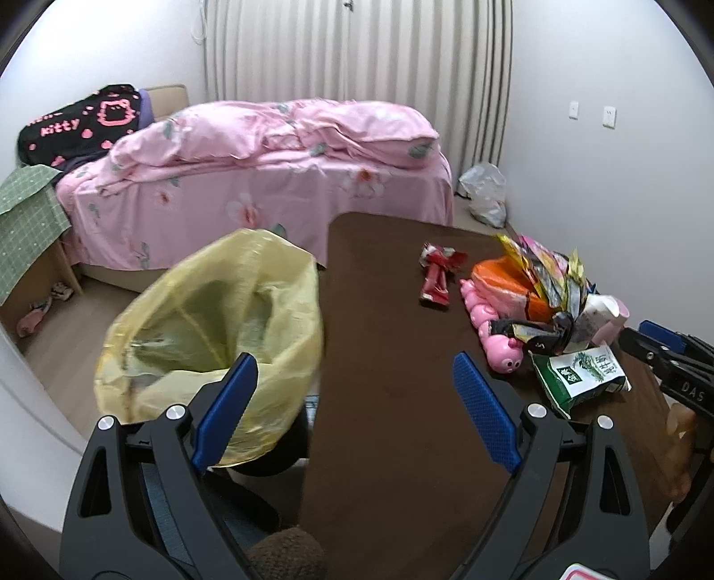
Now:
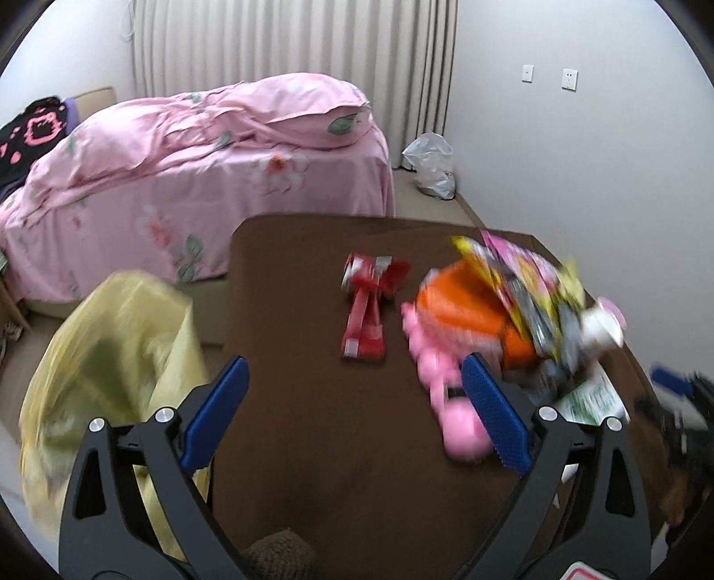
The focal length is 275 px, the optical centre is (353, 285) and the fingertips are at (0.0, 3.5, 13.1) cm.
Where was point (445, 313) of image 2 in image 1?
[491, 279]
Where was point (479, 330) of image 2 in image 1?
[513, 290]
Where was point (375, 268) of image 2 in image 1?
[443, 253]
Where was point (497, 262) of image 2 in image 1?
[527, 252]
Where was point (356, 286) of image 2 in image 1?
[430, 261]
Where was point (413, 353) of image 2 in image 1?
[467, 306]
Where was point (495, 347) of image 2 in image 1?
[522, 301]
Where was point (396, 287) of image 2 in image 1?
[456, 270]
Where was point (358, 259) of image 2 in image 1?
[431, 246]
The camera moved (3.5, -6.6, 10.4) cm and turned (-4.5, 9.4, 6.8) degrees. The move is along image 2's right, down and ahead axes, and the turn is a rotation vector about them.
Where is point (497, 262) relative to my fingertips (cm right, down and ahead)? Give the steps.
In image 1: (527, 252)
Lens distortion: too large to triangulate
Estimated depth: about 20.3 cm
Right of the camera: about 11.8 cm
Down from the camera: about -1.9 cm
From the fingertips = (right, down, depth) - fingertips = (11.8, -1.9, 20.3) - (0.0, 3.5, 13.1) = (11.8, -5.4, 7.2) cm
If I closed now, would that point be between the fingertips? no
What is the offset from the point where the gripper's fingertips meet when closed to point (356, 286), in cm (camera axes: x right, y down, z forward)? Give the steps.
In image 1: (430, 261)
Lens distortion: small
With the camera's turn undone = (430, 261) rotated by (4.5, -9.4, -6.8) degrees = (379, 234)
Disparity in y = 234 - 286 = -52 px
Pixels from centre = 234 - 285 = -51 px
Depth = (focal length * move down - pixels from centre * move ahead) / disparity = (275 * (-6.6) - (-51) * 10.4) / (-52) = (-1815 - (-530.4)) / (-52) = -1284.6 / (-52) = 24.7 cm
Right of the camera = (x - centre x) * depth / focal length = (356 - 353) * 24.7 / 275 = 0.3 cm
Down from the camera = (y - centre y) * depth / focal length = (286 - 285) * 24.7 / 275 = 0.1 cm
From the fingertips = (right, down, depth) - fingertips = (0.3, 0.1, 24.7) - (0.0, 3.5, 13.1) = (0.3, -3.4, 11.6) cm
If I closed now, would that point be between the fingertips? no
